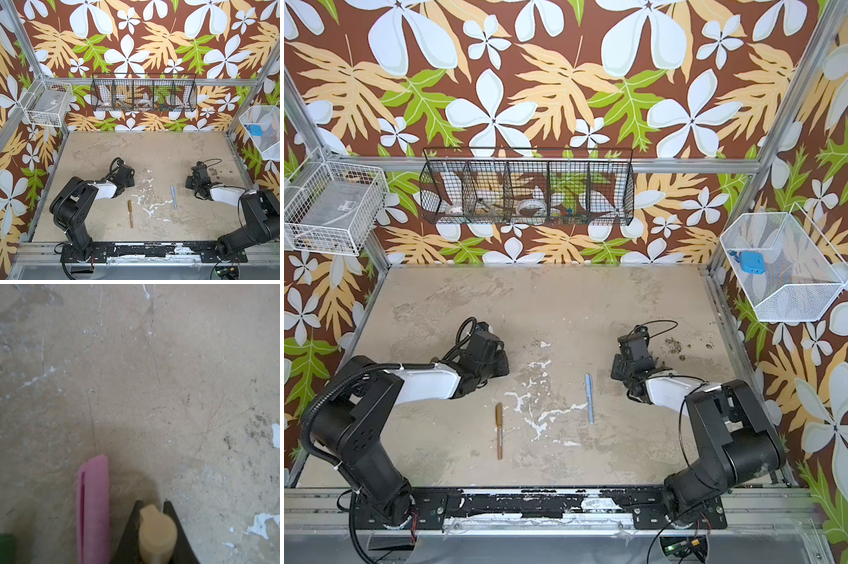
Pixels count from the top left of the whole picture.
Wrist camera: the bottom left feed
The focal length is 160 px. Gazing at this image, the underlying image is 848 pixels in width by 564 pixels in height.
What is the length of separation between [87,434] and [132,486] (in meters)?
0.042

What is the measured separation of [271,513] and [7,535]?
171mm

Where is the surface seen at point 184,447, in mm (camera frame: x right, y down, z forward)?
(33, 16, 113)

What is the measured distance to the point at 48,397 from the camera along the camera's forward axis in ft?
0.336

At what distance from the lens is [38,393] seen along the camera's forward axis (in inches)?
4.01

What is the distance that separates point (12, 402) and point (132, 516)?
9.1 cm

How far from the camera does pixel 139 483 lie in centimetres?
10.2

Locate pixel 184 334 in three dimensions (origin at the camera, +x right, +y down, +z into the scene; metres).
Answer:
(0.039, -0.072, 0.133)

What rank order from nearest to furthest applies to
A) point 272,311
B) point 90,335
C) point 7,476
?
point 7,476 < point 90,335 < point 272,311

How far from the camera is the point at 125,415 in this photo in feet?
0.358

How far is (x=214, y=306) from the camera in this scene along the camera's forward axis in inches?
5.76

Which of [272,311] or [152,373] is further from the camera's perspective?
[272,311]

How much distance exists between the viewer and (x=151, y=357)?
0.122 metres

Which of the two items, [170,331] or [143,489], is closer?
[143,489]

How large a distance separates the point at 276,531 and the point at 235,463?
0.193 ft

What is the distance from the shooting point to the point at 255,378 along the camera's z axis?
140 millimetres

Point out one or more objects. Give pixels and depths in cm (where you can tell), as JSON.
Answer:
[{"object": "beige cap", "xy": [157, 533]}, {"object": "pink cap", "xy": [93, 509], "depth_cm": 8.7}]

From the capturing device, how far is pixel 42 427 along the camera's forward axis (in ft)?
0.324
